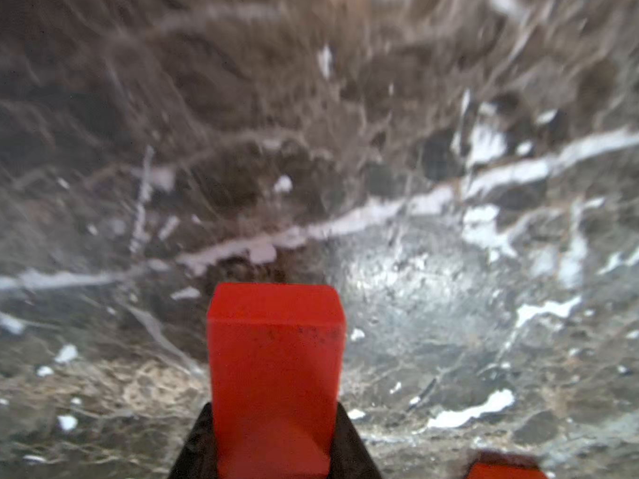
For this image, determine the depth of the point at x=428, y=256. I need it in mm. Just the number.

103

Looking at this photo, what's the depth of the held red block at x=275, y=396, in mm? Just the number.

70

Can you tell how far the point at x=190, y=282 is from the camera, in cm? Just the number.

9.5

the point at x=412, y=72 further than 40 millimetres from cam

yes

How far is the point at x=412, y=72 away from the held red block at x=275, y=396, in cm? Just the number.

8.1

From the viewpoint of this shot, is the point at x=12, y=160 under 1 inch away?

no

